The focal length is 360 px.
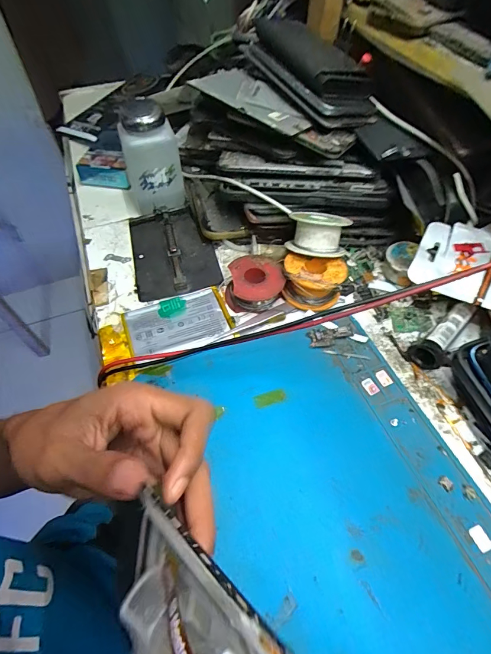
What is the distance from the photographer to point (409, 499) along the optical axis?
233 mm

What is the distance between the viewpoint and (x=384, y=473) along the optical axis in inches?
9.53

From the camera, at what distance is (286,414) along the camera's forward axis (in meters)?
0.264

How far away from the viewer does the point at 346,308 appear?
0.786ft

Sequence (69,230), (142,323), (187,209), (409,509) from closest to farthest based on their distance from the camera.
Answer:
(409,509) → (142,323) → (187,209) → (69,230)

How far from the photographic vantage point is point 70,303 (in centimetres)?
155.2

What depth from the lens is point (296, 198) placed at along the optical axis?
34.4 cm

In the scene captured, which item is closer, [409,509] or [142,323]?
[409,509]

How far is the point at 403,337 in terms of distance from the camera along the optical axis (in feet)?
1.012

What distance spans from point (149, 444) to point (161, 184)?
28.6cm

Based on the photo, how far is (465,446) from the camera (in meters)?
0.253

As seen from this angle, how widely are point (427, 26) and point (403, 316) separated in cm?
23.6

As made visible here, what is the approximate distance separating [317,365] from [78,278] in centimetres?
158.8

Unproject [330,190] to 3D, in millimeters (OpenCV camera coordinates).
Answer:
(80, -128, 343)

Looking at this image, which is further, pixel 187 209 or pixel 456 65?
pixel 187 209

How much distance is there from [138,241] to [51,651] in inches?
13.72

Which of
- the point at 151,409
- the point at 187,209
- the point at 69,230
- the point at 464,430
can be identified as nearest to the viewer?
the point at 151,409

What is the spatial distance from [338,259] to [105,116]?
41.9cm

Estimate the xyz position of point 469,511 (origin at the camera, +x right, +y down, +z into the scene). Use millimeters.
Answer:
(141, 116, 228)

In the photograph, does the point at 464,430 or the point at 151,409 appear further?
the point at 464,430

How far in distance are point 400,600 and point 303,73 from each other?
1.326 ft

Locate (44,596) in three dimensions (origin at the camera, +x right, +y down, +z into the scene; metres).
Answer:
(-0.154, 0.207, 0.279)

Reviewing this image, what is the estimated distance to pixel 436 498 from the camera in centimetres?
23.3
